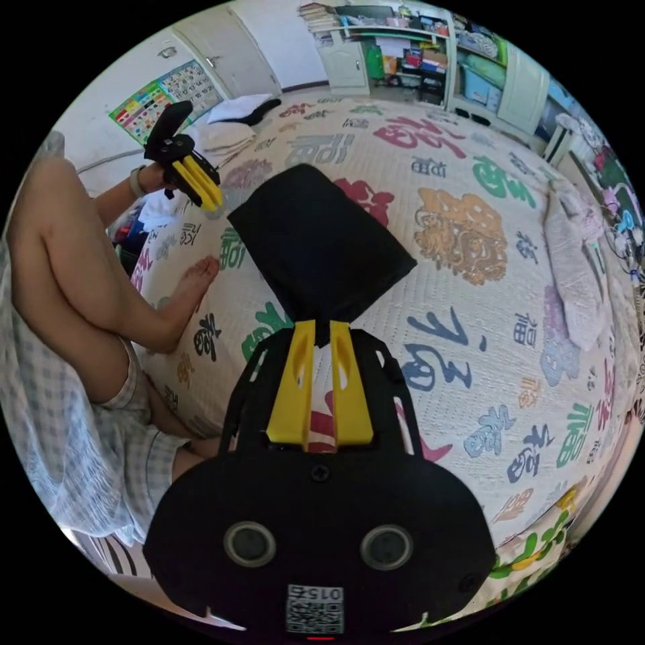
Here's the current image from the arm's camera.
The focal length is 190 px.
Tell me the distance from the viewpoint to the point at (279,242).
[A] 17 inches
[B] 58 inches
[C] 9 inches
[D] 31 inches
-> [C]
What is the direct line distance between the point at (300,232) and the point at (416,372)?
[A] 4 inches
[B] 9 inches
[C] 6 inches
-> [B]
Please report the distance between the lens and the point at (416,372).
[A] 8 inches
[B] 3 inches
[C] 2 inches
[D] 5 inches
-> [A]
